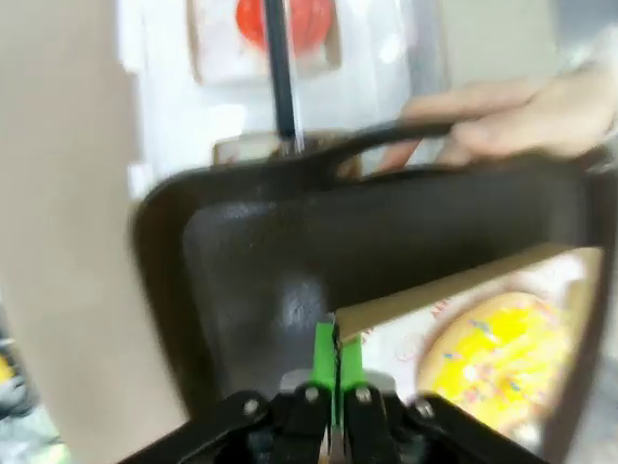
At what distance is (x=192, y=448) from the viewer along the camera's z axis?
0.081 m

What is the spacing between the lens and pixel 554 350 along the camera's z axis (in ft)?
0.572

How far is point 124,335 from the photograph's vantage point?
0.420 meters

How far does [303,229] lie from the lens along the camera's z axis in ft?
0.682

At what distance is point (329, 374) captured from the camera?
4.55 inches

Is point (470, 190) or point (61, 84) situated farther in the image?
point (61, 84)

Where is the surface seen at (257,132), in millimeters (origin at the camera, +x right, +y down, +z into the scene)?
(-52, -100, 386)

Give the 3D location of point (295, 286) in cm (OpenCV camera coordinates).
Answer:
(-0.7, 3.0, 21.2)

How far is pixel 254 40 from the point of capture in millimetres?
344

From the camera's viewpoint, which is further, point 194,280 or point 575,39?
point 575,39

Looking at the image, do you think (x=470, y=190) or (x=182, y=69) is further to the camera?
(x=182, y=69)

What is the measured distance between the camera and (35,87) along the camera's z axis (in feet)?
1.131

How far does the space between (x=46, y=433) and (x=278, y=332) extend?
2.376ft

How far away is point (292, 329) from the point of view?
21.1cm

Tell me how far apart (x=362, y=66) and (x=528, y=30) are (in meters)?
0.246

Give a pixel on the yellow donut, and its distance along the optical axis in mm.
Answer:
(505, 358), 165 mm

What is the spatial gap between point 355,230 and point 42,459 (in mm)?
829

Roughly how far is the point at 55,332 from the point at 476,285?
471 mm

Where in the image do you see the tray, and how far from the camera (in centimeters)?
(384,244), 22.1 centimeters
